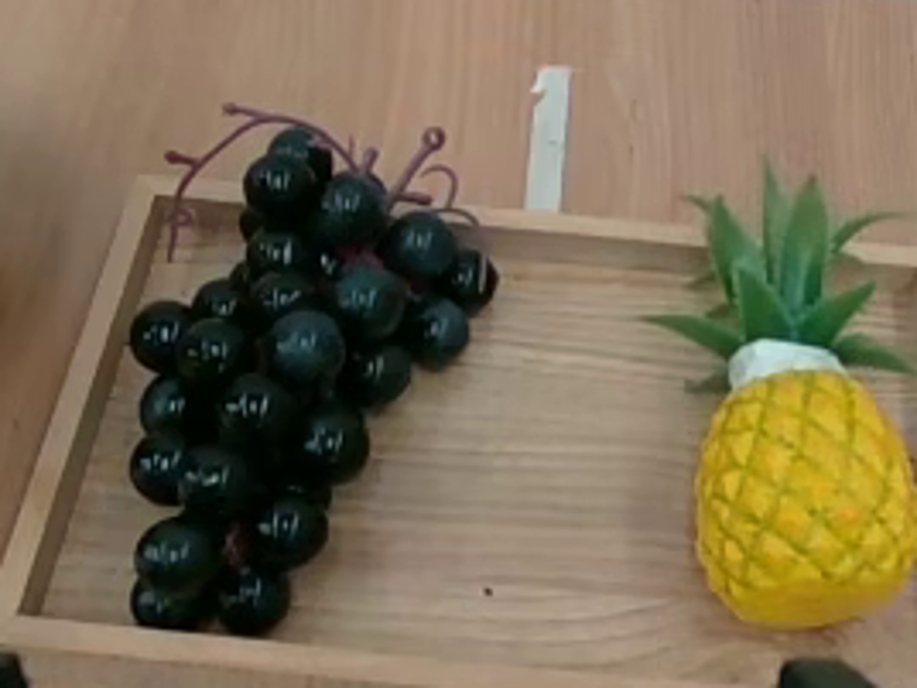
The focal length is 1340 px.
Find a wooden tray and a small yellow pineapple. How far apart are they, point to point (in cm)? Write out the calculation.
Wooden tray: pixel (504, 583), depth ≈ 37.0 cm
Small yellow pineapple: pixel (802, 491), depth ≈ 32.7 cm
Difference across the image ≈ 8.0 cm
Depth difference = 37.0 - 32.7 = 4.3 cm
Distance = √(difference across the image² + depth difference²) = √(8.0² + 4.3²) = 9.1 cm
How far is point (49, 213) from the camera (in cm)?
44.8
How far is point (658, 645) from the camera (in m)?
0.363
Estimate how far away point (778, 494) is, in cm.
32.8
